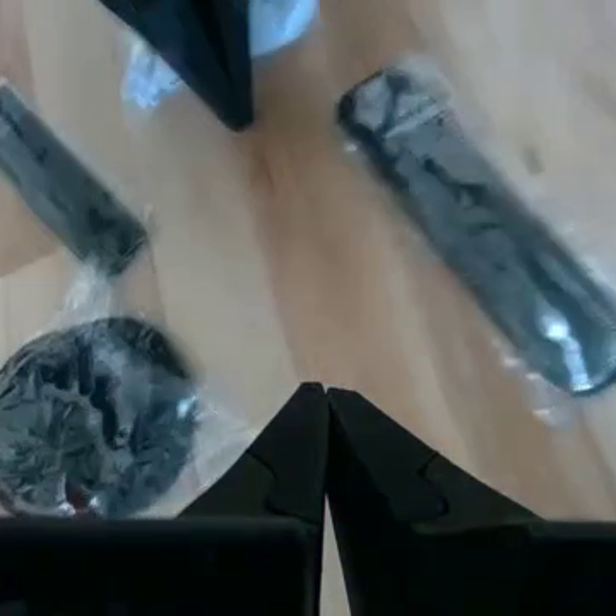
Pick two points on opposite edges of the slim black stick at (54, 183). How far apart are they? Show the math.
True size: about 3.2 cm
Edge pixels: (30, 208), (80, 159)
Size in pixels = sqrt((80 - 30)^2 + (208 - 159)^2) = 70 px
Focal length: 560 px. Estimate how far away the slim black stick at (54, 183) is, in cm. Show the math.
Distance from the camera = focal length * true size / size in pixels = 560 * 3.2 / 70 = 25.6 cm
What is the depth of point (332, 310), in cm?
18.8
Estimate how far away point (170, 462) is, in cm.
19.4
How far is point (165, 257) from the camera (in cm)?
21.7
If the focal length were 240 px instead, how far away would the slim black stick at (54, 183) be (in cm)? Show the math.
Distance from the camera = focal length * true size / size in pixels = 240 * 3.2 / 70 = 11.0 cm
